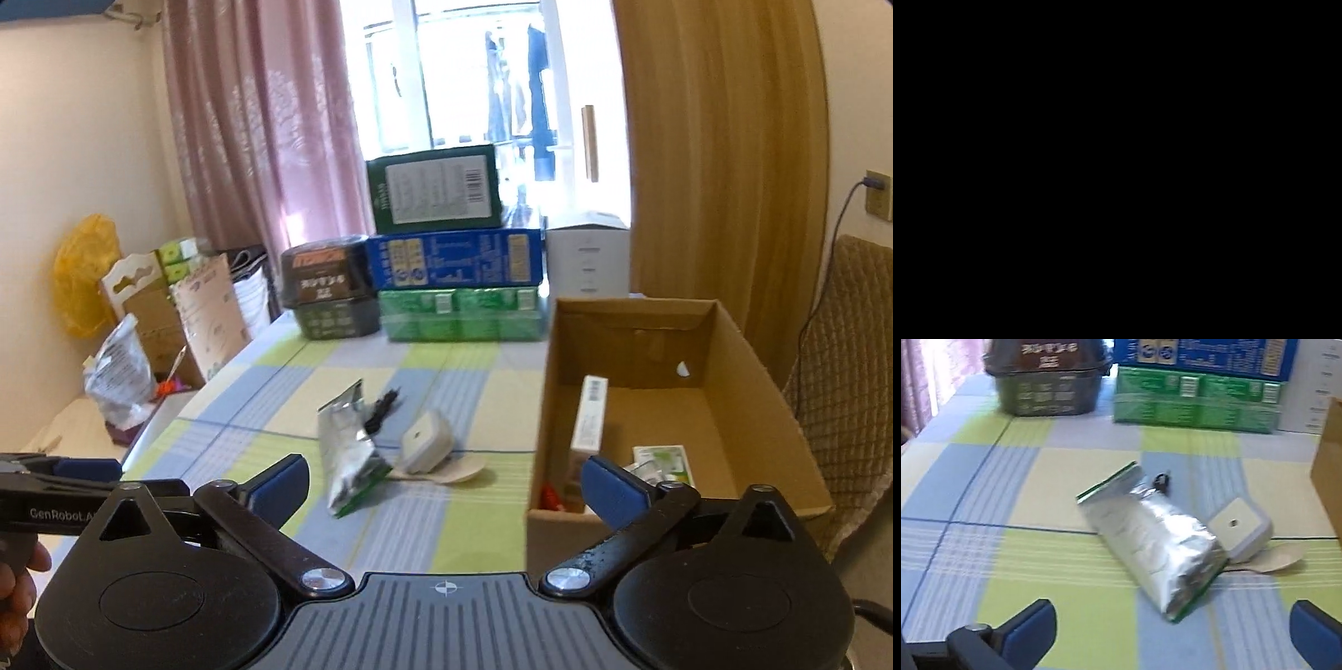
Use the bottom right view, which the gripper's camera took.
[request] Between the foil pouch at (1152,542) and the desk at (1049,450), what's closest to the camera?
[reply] foil pouch
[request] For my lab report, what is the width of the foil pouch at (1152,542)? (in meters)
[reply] 0.078
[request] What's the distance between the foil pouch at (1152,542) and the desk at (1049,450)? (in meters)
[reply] 0.256
